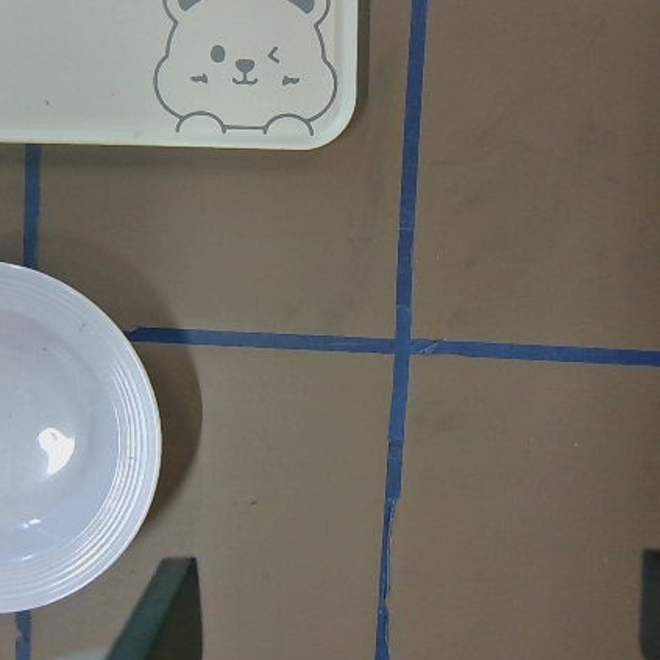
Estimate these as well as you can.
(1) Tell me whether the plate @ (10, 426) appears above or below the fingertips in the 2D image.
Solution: Above.
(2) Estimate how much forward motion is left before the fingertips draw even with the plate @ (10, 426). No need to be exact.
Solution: 32 cm.
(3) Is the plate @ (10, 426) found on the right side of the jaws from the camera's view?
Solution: No.
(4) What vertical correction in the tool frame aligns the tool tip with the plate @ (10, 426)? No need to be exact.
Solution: Down: 5 cm.
